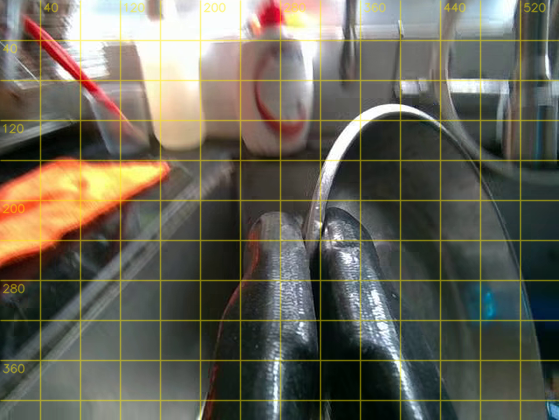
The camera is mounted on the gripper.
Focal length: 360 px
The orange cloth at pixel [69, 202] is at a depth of 29.1cm.
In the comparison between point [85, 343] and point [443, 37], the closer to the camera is point [85, 343].
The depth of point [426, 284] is 18.4cm.
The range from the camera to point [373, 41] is 39.2cm.
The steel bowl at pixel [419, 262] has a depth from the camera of 18.5cm.
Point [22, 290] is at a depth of 20.9cm.
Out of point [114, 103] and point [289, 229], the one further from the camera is point [114, 103].
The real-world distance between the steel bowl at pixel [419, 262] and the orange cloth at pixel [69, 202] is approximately 27.8cm.
